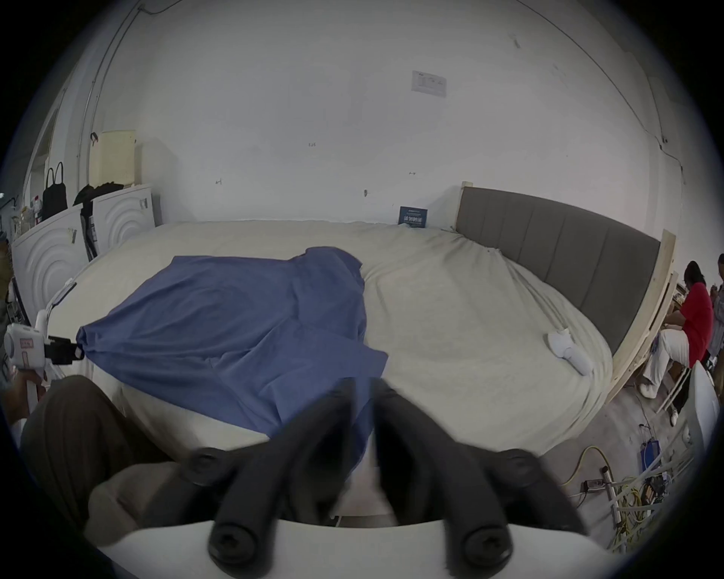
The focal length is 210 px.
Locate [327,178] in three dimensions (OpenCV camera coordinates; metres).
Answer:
(-0.211, -0.672, 1.167)

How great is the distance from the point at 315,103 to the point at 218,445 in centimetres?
150.2

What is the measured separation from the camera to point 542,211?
1.724 feet

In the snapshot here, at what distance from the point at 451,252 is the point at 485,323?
1.375 ft

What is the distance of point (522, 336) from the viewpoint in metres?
0.36

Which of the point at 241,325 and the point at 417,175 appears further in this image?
the point at 417,175

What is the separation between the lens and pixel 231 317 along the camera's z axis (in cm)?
34.6

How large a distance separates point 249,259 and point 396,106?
1.21 metres

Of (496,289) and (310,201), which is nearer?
(496,289)

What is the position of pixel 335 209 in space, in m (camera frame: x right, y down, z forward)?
(-0.166, -0.499, 1.263)

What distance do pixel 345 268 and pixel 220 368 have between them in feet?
1.02

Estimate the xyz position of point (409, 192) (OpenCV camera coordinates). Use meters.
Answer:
(0.297, -0.606, 1.231)

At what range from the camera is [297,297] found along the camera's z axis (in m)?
0.41

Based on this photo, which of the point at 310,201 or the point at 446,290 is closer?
the point at 446,290

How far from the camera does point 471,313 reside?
0.43m

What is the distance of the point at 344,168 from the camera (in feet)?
3.76

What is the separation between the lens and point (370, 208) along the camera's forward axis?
1270 mm

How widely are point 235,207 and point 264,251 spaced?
893mm

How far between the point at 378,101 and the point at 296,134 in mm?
525

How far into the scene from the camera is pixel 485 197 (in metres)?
0.89

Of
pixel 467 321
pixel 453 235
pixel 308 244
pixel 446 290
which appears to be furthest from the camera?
pixel 453 235

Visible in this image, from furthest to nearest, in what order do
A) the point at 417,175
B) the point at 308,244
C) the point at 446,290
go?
the point at 417,175
the point at 308,244
the point at 446,290

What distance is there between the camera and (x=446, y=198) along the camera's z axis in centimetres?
124.7
